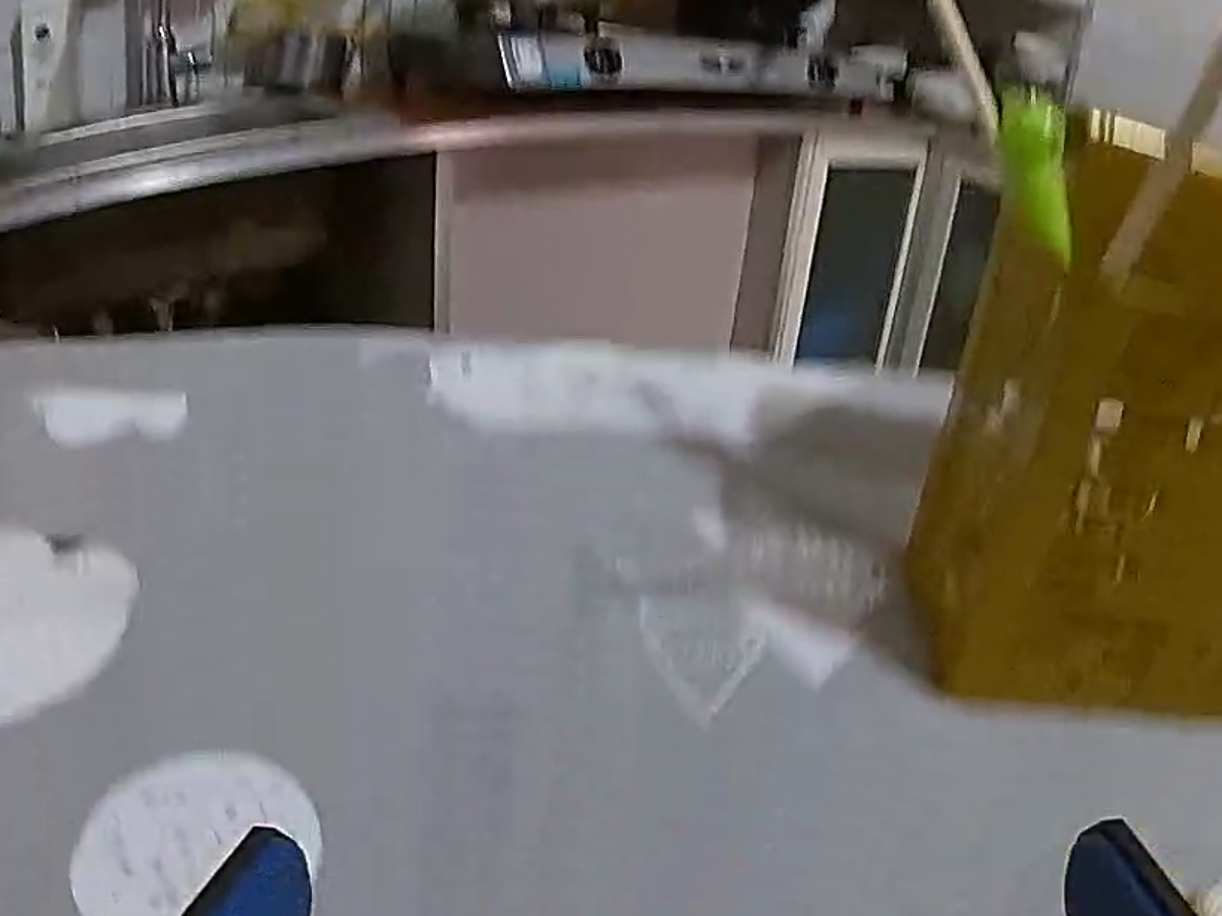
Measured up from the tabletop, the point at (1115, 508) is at 7 cm.
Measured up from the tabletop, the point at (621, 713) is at 0 cm.
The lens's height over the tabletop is 18 cm.
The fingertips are 7 cm off the tabletop.
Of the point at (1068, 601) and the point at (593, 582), the point at (1068, 601) is higher.
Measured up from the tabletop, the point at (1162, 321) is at 12 cm.
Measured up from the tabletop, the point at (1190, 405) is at 10 cm.
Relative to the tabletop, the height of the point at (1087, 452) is 8 cm.
